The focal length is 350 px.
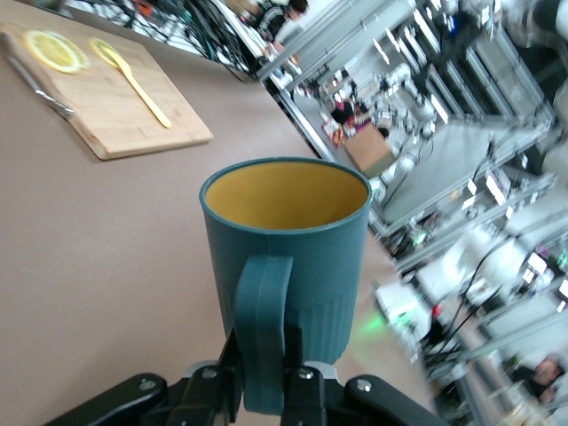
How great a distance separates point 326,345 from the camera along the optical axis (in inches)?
6.04

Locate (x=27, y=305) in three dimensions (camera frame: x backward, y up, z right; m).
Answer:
(-0.258, -0.067, -0.197)

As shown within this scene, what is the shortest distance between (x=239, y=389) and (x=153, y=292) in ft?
0.856

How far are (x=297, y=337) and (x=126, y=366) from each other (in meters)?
0.221

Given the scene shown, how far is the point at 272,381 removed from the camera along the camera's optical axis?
128mm

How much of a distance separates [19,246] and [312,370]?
0.280m

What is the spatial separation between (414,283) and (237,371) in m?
0.999

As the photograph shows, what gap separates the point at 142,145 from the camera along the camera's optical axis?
0.484m

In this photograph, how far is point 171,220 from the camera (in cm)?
46.4

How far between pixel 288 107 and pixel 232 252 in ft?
6.634

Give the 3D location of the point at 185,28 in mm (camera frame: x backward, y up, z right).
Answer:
(-1048, 578, -310)

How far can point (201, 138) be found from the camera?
2.163ft

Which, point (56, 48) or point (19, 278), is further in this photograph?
point (56, 48)

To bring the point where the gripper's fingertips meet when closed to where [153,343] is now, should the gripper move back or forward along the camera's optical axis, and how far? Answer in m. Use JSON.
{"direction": "forward", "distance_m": 0.164}

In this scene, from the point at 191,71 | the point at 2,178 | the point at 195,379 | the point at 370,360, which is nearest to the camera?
the point at 195,379

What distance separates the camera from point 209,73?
1021mm

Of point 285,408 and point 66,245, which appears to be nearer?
point 285,408

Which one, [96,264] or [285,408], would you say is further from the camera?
[96,264]

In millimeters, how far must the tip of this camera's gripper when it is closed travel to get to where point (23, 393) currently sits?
184

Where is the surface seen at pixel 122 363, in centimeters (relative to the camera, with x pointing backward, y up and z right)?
(-29.2, -12.5, -14.1)

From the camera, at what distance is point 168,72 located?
29.93 inches

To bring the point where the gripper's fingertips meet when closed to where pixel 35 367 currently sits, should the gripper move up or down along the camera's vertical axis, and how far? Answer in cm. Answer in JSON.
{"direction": "down", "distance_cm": 4.4}

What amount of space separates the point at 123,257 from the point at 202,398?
299 mm

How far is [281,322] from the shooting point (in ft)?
0.380

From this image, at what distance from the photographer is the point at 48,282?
281mm

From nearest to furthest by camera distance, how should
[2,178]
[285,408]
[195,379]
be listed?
[285,408]
[195,379]
[2,178]

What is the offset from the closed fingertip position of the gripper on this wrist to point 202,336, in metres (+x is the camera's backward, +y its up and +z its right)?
(-0.222, -0.073, -0.084)
